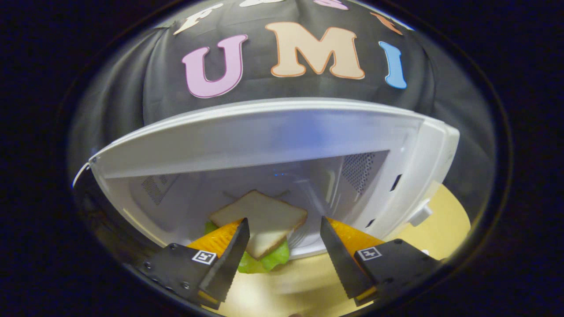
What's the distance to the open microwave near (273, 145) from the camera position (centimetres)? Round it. Looks like 7 centimetres.
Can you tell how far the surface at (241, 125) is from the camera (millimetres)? Somewhere near 61 millimetres.
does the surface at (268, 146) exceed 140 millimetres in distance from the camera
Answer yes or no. no
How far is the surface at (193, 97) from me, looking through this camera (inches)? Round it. It's 16 inches away.
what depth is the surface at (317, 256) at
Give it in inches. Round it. Roughly 8 inches from the viewpoint.
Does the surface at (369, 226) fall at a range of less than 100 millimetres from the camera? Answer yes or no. no
